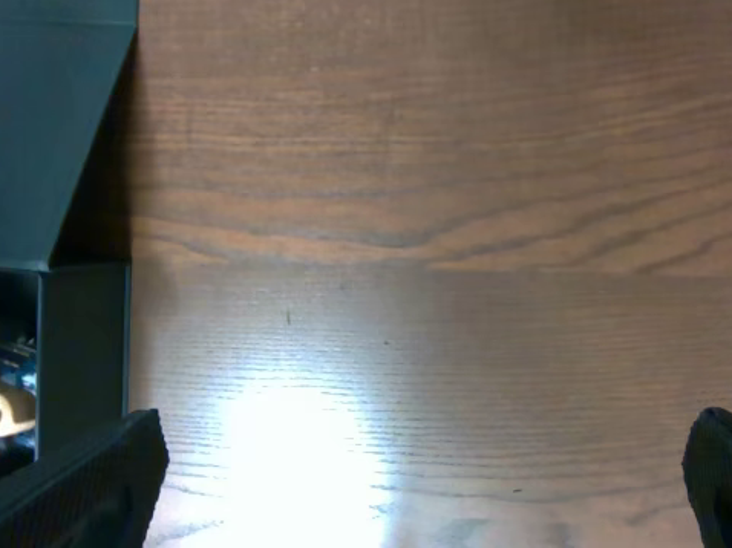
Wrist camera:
**Question:** How far is the lid near <16, 55> from the end of the gripper fingers?
Options: 0.399 m | 0.244 m
**Answer:** 0.399 m

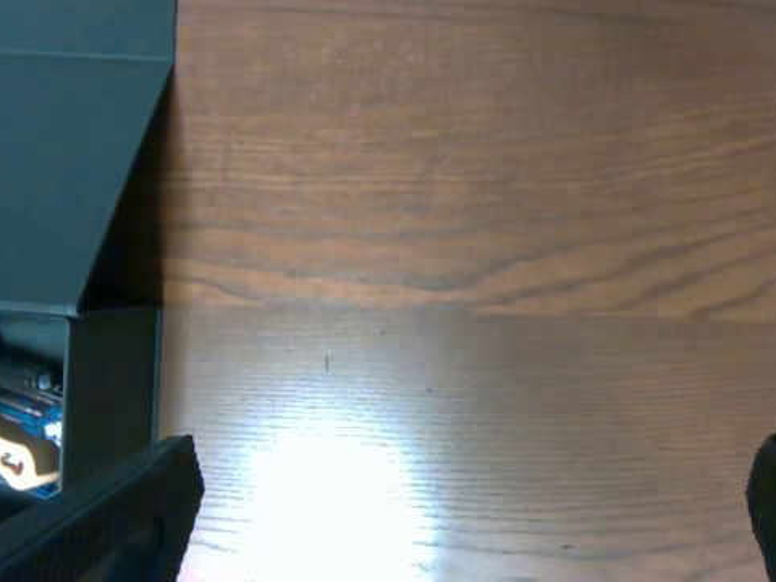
**Question:** How far is the lid near <50, 65> from the end of the gripper fingers?
Options: 0.418 m | 0.267 m | 1.023 m | 0.653 m
**Answer:** 0.418 m

